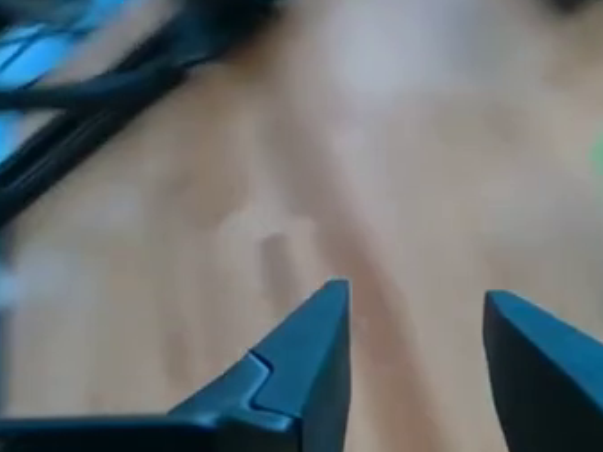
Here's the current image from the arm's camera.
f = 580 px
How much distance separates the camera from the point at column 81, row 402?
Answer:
Around 0.504 m
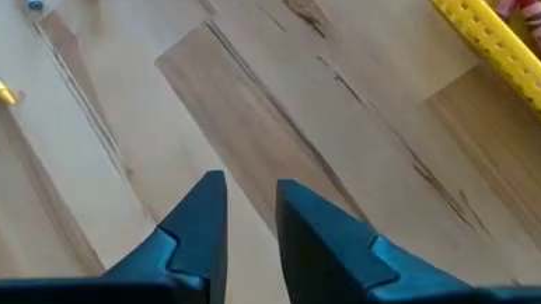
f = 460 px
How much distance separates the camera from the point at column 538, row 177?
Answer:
Around 0.228 m
